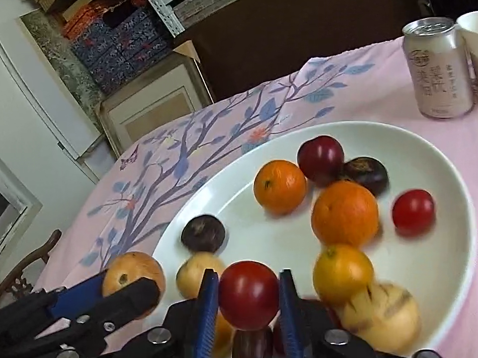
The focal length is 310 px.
camera range to the drink can at pixel (433, 40): 20 cm.
camera proximity the dark fruit at pixel (203, 234) vs the plate at pixel (435, 265): The plate.
width of the orange at pixel (280, 184): 4 cm.
measured distance the drink can at pixel (433, 40) to the dark fruit at pixel (203, 234): 27 cm.
